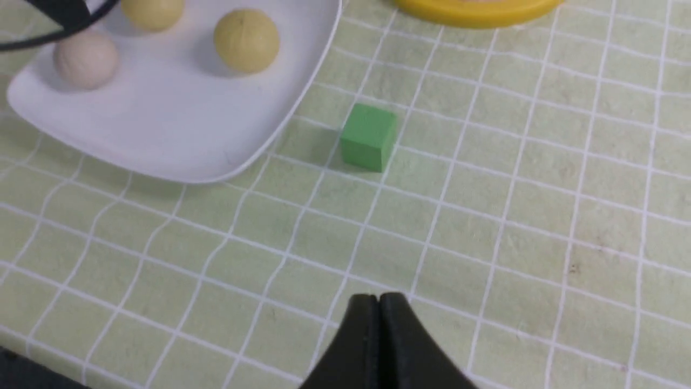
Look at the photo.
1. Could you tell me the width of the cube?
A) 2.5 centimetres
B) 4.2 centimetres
B
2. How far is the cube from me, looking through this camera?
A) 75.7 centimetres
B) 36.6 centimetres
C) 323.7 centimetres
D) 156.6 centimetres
B
